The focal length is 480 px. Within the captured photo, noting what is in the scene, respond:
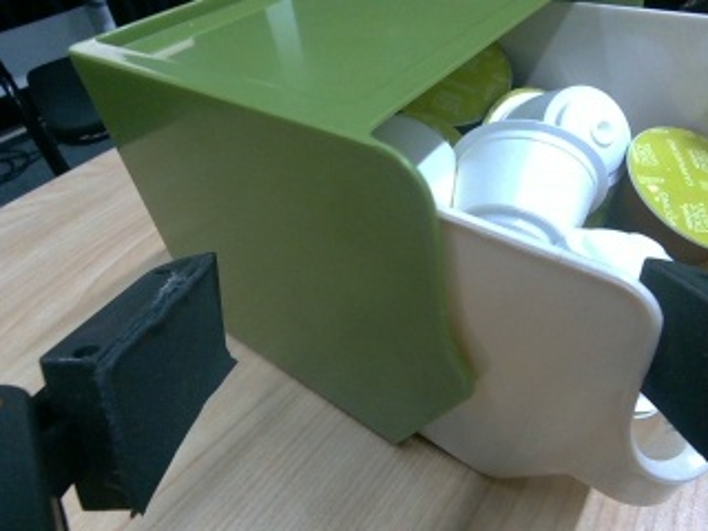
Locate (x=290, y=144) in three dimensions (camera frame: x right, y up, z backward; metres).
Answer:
(-0.014, 0.027, -0.108)

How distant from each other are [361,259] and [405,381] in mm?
45

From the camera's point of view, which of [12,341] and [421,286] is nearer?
[421,286]

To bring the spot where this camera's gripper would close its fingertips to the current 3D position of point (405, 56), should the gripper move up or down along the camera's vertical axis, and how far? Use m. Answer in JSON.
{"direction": "up", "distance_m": 0.061}

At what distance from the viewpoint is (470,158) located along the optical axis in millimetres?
160

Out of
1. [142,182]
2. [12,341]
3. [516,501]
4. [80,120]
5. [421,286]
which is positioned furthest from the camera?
[80,120]

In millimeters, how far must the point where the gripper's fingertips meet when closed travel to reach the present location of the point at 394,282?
7

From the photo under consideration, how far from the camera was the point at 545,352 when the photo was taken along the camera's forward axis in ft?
0.290

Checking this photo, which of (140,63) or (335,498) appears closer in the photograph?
(140,63)

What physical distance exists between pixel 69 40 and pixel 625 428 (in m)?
1.906

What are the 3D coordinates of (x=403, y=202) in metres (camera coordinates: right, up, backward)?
(0.010, 0.012, -0.094)

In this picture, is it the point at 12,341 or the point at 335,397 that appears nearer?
the point at 335,397

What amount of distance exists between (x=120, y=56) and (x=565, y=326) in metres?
0.143

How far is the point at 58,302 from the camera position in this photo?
0.259 m

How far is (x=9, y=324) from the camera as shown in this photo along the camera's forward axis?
0.252 metres

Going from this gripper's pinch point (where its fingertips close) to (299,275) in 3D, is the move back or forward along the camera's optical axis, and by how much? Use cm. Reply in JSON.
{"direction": "forward", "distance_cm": 3.2}

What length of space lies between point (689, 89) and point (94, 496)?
0.206m

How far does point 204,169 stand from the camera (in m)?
0.142

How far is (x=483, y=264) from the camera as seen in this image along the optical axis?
0.277 ft

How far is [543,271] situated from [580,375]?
0.024 m

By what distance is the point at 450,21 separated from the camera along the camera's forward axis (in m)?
0.142

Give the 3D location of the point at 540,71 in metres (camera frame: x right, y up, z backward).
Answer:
(0.077, 0.079, -0.192)

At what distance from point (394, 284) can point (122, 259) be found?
217 millimetres

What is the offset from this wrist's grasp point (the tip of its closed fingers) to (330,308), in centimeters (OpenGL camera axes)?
(-2.3, -0.6, -3.1)

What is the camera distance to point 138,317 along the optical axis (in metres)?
0.074

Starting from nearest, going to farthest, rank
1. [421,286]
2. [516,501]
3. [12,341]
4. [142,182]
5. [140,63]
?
[421,286], [140,63], [516,501], [142,182], [12,341]

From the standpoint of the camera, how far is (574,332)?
8.0cm
